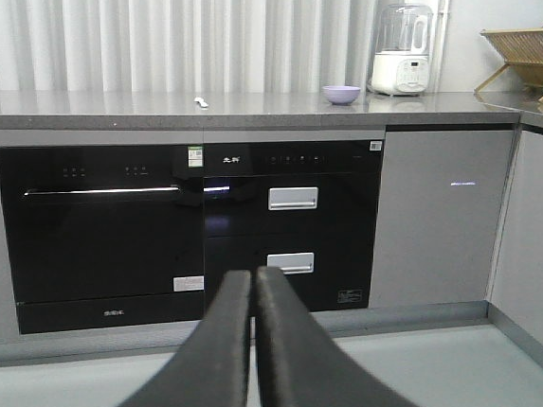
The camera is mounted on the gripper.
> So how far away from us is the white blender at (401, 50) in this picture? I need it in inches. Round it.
The depth is 76 inches.
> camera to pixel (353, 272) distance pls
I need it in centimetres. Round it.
That's 166 centimetres.
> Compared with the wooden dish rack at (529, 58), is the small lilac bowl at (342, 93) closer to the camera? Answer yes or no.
Yes.
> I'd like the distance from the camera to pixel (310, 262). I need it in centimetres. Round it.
Around 161 centimetres.
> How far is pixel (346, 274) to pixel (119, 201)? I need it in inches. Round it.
Estimated: 31 inches.
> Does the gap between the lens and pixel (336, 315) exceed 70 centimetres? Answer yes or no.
Yes.
